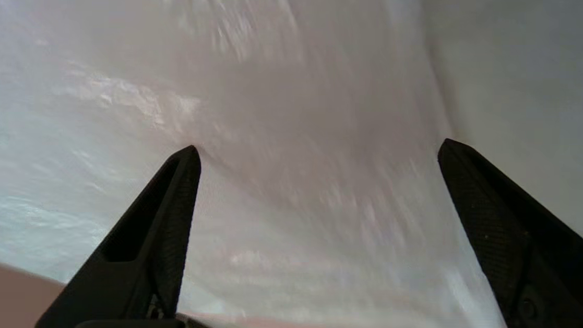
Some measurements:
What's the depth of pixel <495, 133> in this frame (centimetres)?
approximately 22.2cm
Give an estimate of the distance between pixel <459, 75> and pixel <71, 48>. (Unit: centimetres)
approximately 25.3cm
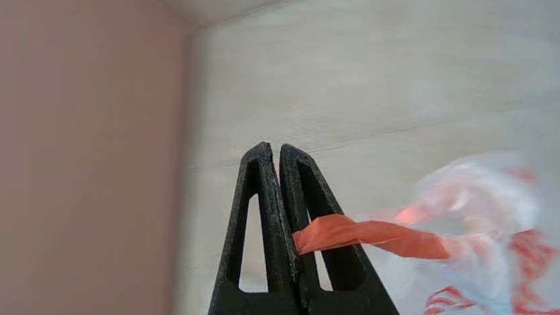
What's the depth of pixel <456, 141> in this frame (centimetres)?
approximately 92.9cm
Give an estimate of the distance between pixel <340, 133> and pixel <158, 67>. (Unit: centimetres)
approximately 56.3cm
